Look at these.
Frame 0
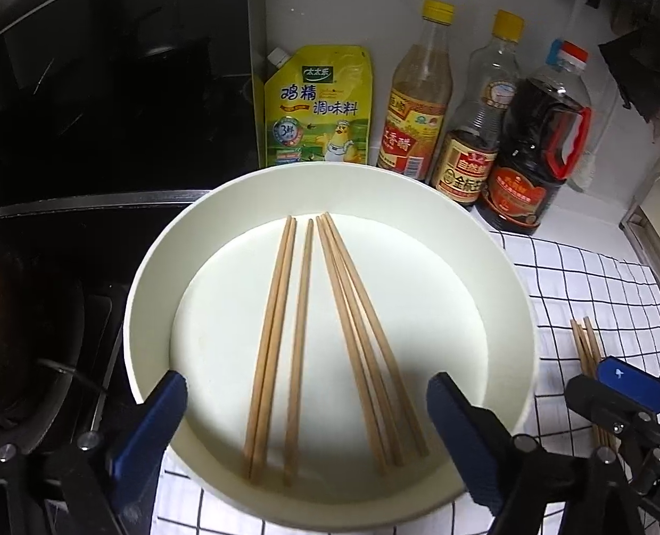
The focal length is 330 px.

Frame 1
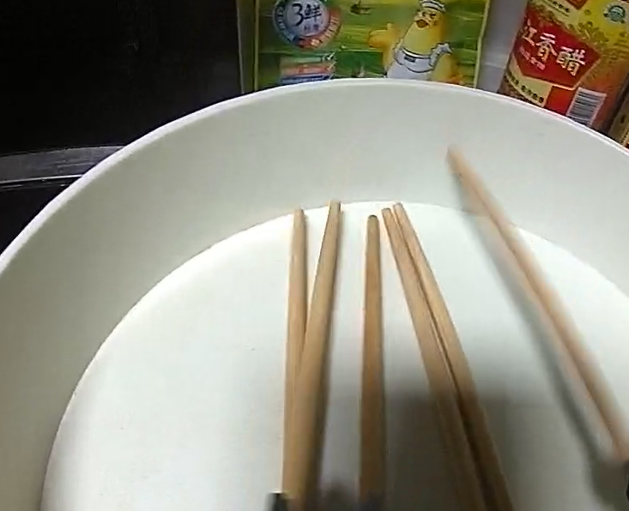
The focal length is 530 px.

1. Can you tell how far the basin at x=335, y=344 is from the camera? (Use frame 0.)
From where the picture was taken, the basin at x=335, y=344 is about 0.243m away.
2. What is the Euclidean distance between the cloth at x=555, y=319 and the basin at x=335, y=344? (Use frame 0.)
Measured point to point, the cloth at x=555, y=319 and the basin at x=335, y=344 are 0.260m apart.
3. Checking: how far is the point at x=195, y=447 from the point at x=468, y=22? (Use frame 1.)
From the point at x=195, y=447 to the point at x=468, y=22 it is 0.254m.
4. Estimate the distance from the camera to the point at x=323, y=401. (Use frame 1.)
Relative to the camera, the point at x=323, y=401 sits at a depth of 0.168m.
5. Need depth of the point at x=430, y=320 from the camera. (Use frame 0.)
The range from the camera to the point at x=430, y=320 is 0.265m.
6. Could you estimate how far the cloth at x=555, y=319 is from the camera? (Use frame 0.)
The cloth at x=555, y=319 is at a depth of 0.303m.
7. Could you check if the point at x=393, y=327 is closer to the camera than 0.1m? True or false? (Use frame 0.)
false
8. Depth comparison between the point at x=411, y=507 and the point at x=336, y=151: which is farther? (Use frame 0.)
Between the point at x=411, y=507 and the point at x=336, y=151, the one lying at greater depth is the point at x=336, y=151.
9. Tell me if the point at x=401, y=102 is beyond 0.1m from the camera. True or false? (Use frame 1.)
true
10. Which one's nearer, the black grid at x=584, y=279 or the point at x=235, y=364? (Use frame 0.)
Of the two, the black grid at x=584, y=279 and the point at x=235, y=364, the one nearest the camera is the point at x=235, y=364.
